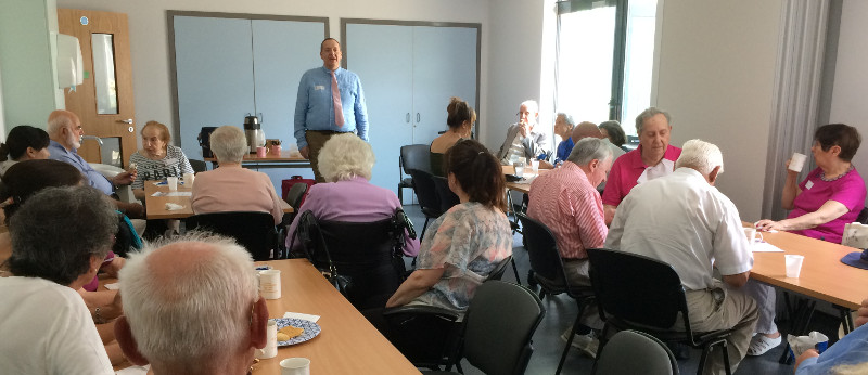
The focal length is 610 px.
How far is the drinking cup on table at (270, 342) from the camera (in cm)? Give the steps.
Edges: (273, 319), (257, 359)
True size ≈ 12.6 cm
Apparent size = √((273 - 257)² + (359 - 319)²) = 43 px
Depth = focal length × true size / apparent size = 610 × 12.6 / 43 = 178.7 cm
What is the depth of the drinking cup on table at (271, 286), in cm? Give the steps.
Edges: (269, 269), (269, 299)
True size ≈ 11.6 cm
Apparent size = 299 - 269 = 30 px
Depth = focal length × true size / apparent size = 610 × 11.6 / 30 = 235.9 cm
